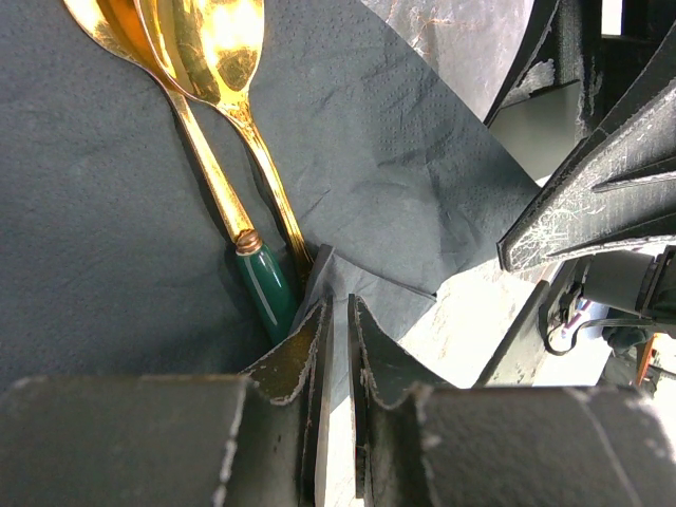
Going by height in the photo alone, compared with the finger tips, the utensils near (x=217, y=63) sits higher.
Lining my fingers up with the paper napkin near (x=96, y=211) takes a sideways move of 2.2 in left.
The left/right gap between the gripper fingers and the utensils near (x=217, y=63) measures 1.2 in left.
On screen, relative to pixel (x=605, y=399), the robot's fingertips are higher.
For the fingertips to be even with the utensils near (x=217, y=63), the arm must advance 0.8 in.
